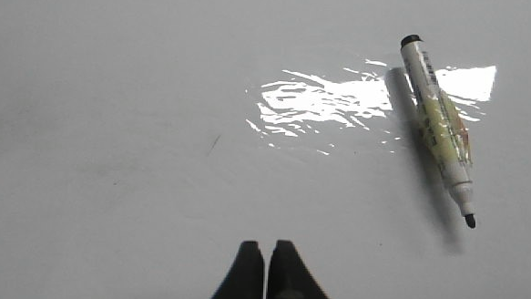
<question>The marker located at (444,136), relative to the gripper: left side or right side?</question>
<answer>Right, no doubt.</answer>
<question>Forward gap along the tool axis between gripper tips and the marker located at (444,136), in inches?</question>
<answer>I'd say 6.4 inches.</answer>
